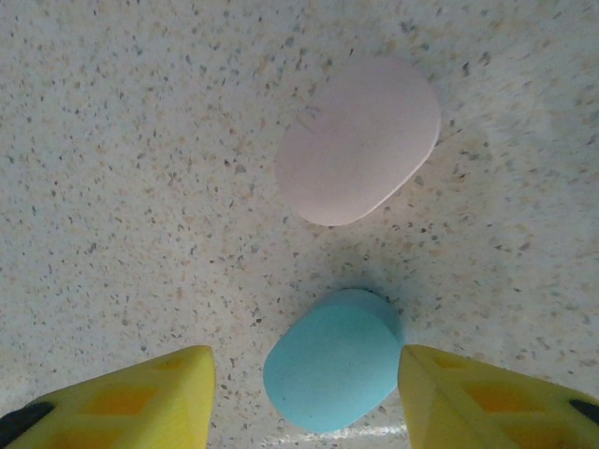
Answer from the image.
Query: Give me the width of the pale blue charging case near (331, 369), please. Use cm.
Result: 3.9cm
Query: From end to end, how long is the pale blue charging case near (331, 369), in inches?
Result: 2.4in
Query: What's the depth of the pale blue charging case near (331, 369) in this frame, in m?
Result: 0.129m
